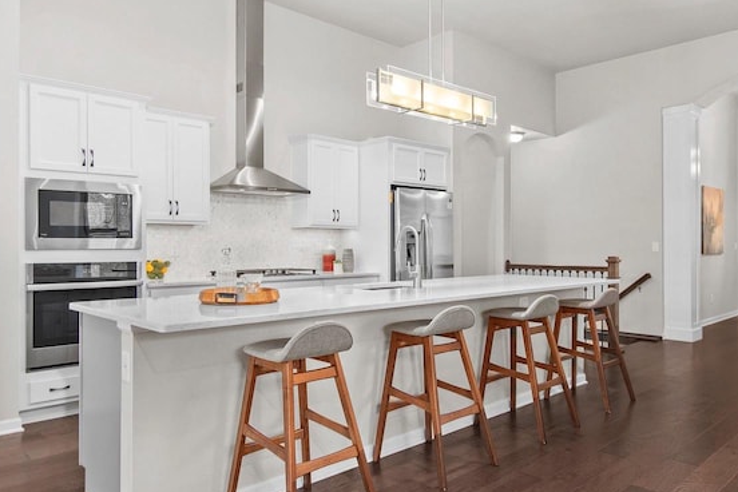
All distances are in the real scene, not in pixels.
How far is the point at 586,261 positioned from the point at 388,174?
3557mm

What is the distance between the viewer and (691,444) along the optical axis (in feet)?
11.3

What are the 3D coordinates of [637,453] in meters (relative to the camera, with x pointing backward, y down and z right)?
(-3.28, 1.16, 1.50)

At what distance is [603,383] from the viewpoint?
4087 mm

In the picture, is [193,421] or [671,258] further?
[671,258]

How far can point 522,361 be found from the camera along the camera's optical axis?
156 inches

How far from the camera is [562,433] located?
365 cm

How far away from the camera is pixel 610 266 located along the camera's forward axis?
6.49 metres

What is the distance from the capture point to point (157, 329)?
2.16 m

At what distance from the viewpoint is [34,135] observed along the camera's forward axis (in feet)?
12.8

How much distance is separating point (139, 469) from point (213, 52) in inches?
157

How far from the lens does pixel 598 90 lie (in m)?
7.72

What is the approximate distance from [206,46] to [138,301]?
3062 mm

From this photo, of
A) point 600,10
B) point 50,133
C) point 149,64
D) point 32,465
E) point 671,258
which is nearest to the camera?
point 32,465

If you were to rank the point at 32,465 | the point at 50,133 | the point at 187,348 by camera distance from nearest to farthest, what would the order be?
1. the point at 187,348
2. the point at 32,465
3. the point at 50,133

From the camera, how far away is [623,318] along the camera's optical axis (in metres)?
7.54

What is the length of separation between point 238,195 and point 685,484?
4.13 metres

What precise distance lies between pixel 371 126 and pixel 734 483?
4940 mm

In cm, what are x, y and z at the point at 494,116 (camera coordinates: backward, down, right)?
(-425, -93, 90)

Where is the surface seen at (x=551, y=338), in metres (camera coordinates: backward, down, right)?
(-3.77, 0.59, 1.17)

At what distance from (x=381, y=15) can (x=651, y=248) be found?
4306 mm

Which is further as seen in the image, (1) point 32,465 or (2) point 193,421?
(1) point 32,465

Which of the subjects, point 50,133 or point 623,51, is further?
point 623,51
